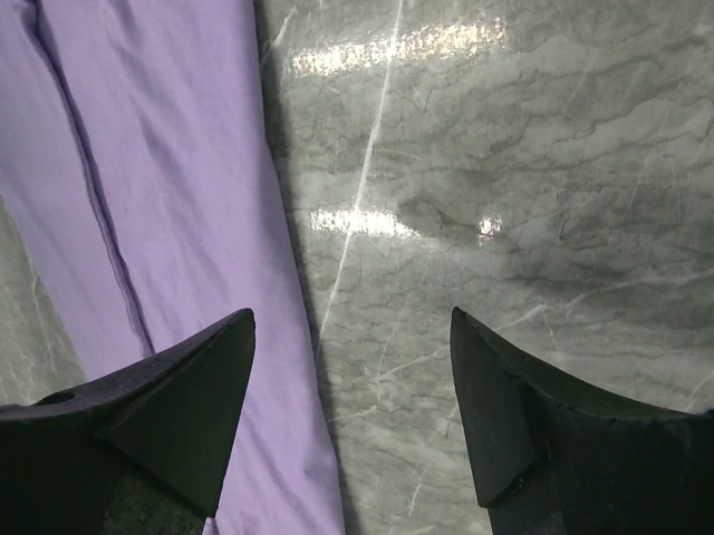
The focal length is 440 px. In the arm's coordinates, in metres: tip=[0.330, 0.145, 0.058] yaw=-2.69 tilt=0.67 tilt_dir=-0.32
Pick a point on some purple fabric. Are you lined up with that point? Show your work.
Purple fabric: at (140, 190)
Spot straight below the gripper: (408, 269)
Gap right in the picture ≈ -0.163 m
Gap up in the picture ≈ 0.016 m
Picture right, in the arm's axes = (cos(yaw), sin(yaw)) = (cos(-2.69), sin(-2.69)) = (-0.900, -0.436)
Picture up, in the arm's axes = (-sin(yaw), cos(yaw)) = (0.436, -0.900)
Move = gap right × picture right + gap up × picture up = -0.163 × (-0.900, -0.436) + 0.016 × (0.436, -0.900) = (0.154, 0.057) m
Target = tip + move = (0.330, 0.145) + (0.154, 0.057) = (0.484, 0.202) m
Length of the move = √(0.154² + 0.057²) = 0.164 m
Lined up (within 0.02 m)? 0.164 ≥ 0.02, so no
